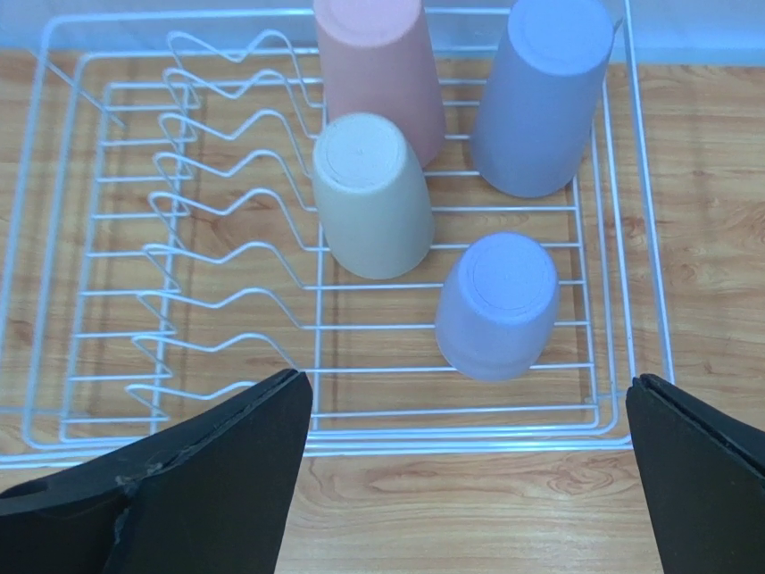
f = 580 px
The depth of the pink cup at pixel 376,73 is 33.0 cm.
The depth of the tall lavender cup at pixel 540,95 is 33.2 cm.
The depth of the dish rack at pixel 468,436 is 41.2 cm.
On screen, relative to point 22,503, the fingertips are higher.
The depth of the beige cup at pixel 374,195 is 31.7 cm.
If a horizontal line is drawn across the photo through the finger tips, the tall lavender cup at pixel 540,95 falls above it.
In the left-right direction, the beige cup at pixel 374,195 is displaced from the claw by 5.1 cm left.
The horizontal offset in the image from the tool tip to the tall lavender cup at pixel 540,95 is 4.2 cm right.
